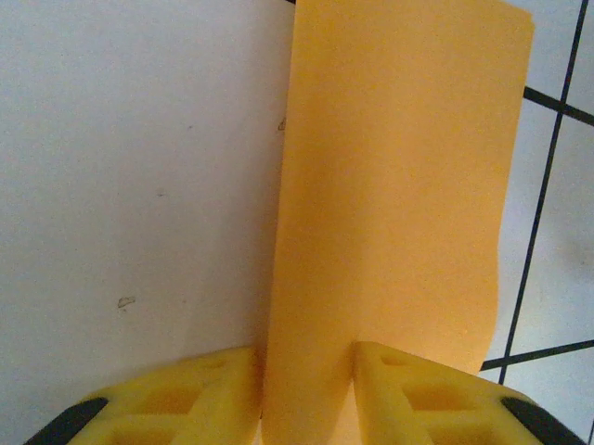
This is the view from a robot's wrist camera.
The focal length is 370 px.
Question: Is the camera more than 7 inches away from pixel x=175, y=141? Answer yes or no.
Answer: no

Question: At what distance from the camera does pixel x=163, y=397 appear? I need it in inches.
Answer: 2.8 inches

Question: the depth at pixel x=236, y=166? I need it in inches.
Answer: 3.2 inches

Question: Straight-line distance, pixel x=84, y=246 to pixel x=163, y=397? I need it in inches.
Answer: 1.3 inches

